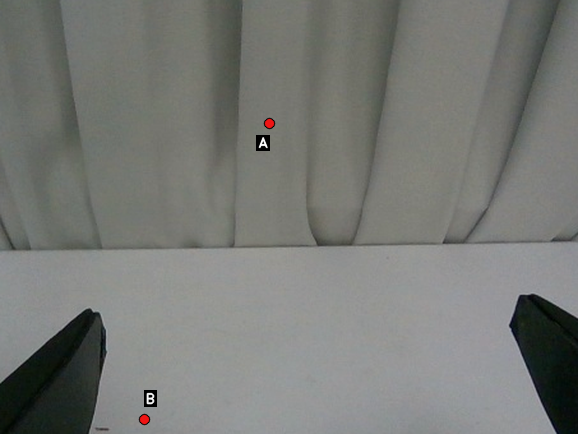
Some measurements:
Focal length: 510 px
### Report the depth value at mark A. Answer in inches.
It's roughly 17.6 inches from the lens.

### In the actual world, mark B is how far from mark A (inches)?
About 10.3 inches.

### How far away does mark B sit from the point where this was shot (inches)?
Estimated at 14.7 inches.

